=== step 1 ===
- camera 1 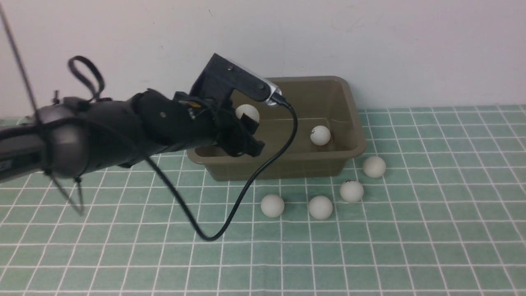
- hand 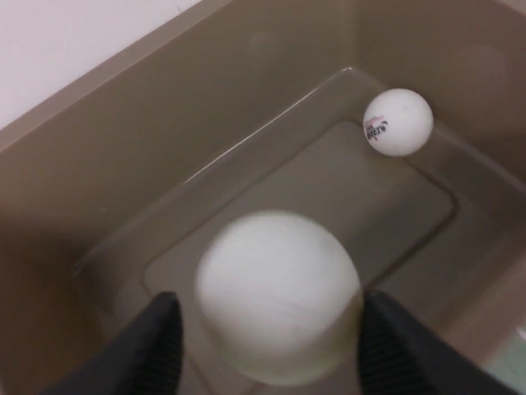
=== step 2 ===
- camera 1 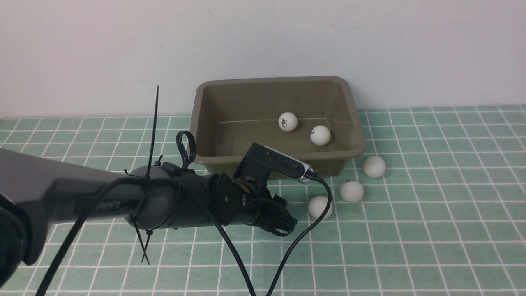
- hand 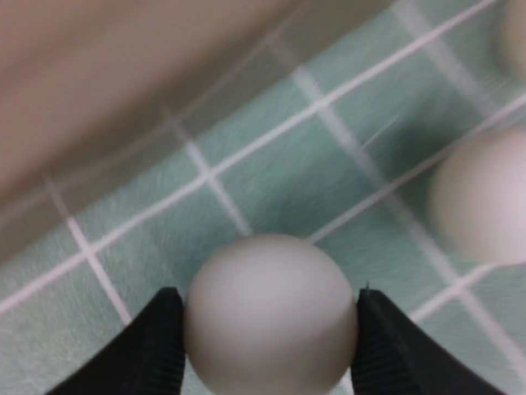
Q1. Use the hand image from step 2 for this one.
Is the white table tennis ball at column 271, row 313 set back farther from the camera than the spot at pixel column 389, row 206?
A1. No

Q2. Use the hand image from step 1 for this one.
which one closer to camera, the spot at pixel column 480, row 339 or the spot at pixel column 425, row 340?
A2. spot at pixel column 425, row 340

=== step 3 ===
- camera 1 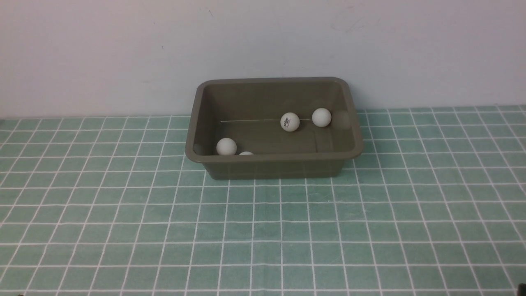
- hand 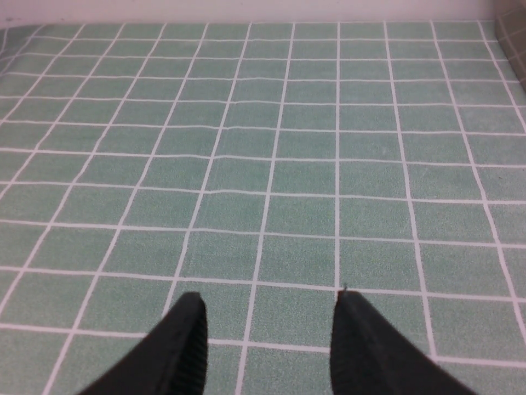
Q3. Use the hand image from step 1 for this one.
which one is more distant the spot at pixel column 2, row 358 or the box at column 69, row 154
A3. box at column 69, row 154

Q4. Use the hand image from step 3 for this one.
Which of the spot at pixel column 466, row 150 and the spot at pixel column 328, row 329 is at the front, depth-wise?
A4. spot at pixel column 328, row 329

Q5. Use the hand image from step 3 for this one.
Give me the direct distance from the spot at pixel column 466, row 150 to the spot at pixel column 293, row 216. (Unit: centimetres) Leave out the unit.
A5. 14.6

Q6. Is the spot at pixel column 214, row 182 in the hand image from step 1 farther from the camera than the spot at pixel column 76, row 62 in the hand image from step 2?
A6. Yes

